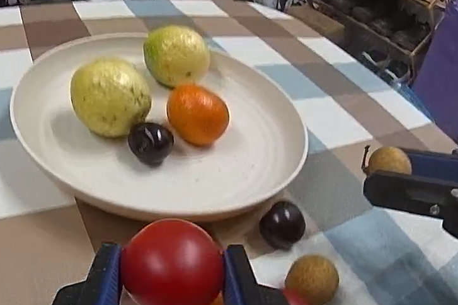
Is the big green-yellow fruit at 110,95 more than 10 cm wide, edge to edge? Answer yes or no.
No
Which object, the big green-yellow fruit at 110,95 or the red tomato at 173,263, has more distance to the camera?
The big green-yellow fruit
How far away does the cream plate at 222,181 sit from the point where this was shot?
Approximately 26.7 cm
